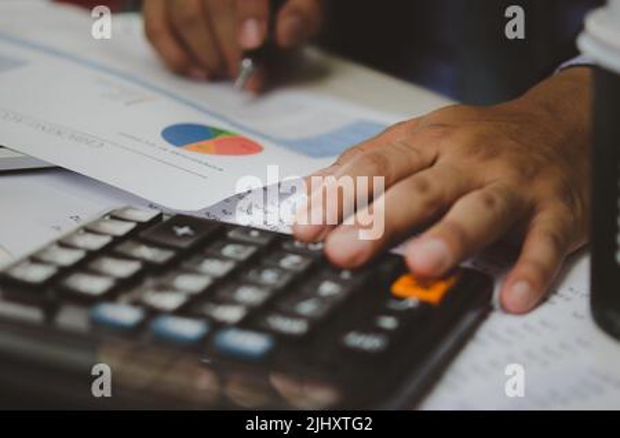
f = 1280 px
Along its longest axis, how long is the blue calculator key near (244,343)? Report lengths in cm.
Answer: 1.5
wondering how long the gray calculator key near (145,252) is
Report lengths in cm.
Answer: 1.6
